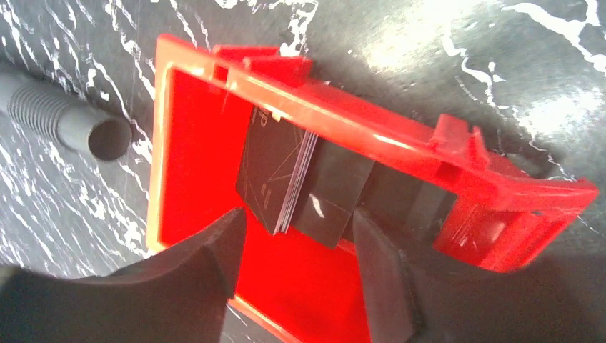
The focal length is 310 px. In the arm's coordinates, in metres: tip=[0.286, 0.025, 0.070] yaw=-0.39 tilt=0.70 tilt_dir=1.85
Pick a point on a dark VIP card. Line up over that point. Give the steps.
Dark VIP card: pixel (274, 137)
Going straight down, the gripper lands at: (330, 186)
Offset right in the image ~ -0.034 m
Offset up in the image ~ 0.027 m
Image right, in the arm's axes = (cos(yaw), sin(yaw)) = (cos(-0.39), sin(-0.39)) = (0.925, -0.380)
Image up, in the arm's axes = (-sin(yaw), cos(yaw)) = (0.380, 0.925)
Move = offset right * image right + offset up * image up = -0.034 * (0.925, -0.380) + 0.027 * (0.380, 0.925) = (-0.021, 0.038) m
New position = tip + move = (0.286, 0.025) + (-0.021, 0.038) = (0.265, 0.063) m
Distance to move = sqrt((-0.021)**2 + 0.038**2) = 0.043 m
Already lined up (within 0.02 m)? 0.043 >= 0.02, so no
